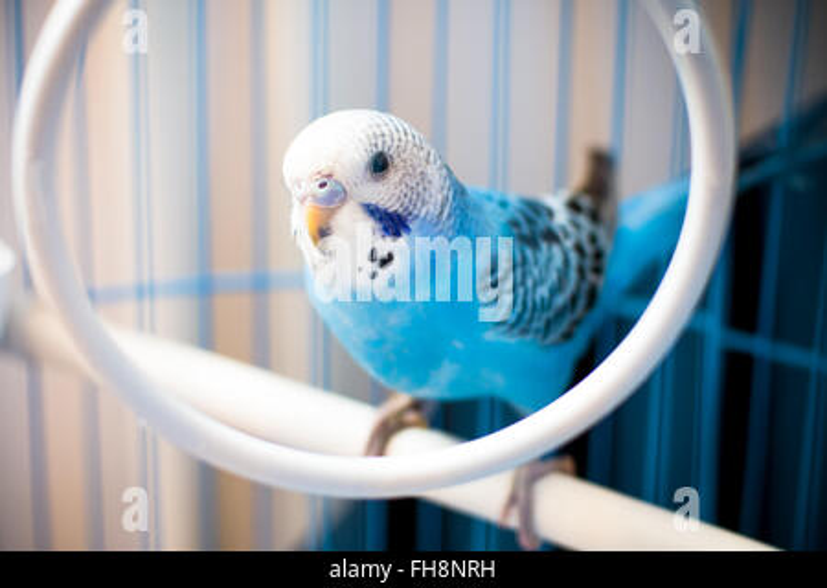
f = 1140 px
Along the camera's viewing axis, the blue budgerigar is 7.9 inches out.
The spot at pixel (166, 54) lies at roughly 11.4 inches from the camera.
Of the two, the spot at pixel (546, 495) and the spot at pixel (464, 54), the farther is the spot at pixel (464, 54).
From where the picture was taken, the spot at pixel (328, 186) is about 6.9 inches away.
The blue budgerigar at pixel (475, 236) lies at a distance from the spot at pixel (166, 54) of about 5.0 inches.
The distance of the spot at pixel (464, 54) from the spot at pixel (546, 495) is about 4.4 inches.
